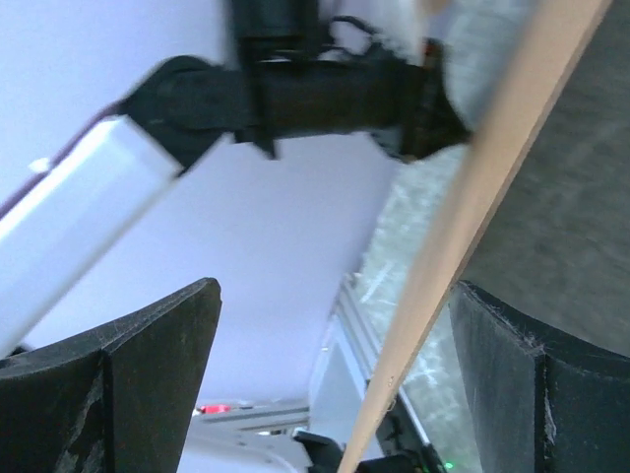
[INFO] lens-to-spot at [341, 325] distance: 66.1 centimeters
[INFO] the spot at [63, 294] distance to camera: 28.8 centimeters
[INFO] excess range of the spot at [589, 138] relative to the spot at [215, 290]: 13.8 centimeters
[INFO] how much farther the spot at [329, 400] is than the spot at [193, 22]: 27.1 centimeters
[INFO] camera depth of the spot at [90, 71]: 42.1 centimeters
[INFO] real distance the spot at [193, 22] to the spot at [589, 138]: 36.4 centimeters
[INFO] the spot at [63, 294] to the spot at [329, 400] straight line: 49.7 centimeters
